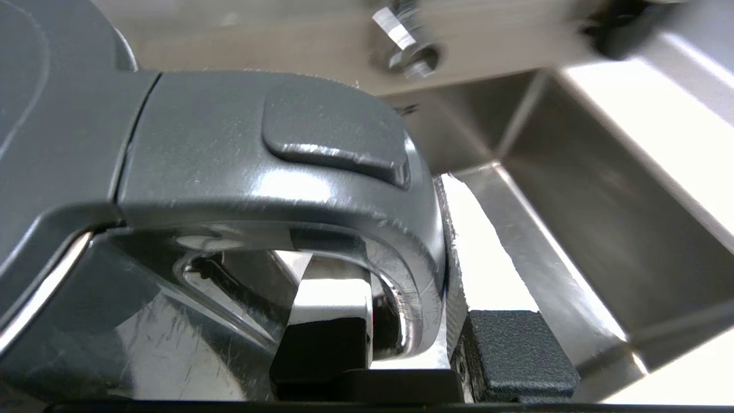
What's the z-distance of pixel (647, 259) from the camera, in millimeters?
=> About 488mm.
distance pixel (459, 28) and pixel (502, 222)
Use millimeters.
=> About 317mm.
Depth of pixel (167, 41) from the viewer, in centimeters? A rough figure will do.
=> About 38cm.
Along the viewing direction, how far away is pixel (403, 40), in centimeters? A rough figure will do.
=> About 42cm.
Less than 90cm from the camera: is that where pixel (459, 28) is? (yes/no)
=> Yes.
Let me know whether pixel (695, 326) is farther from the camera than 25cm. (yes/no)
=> Yes.
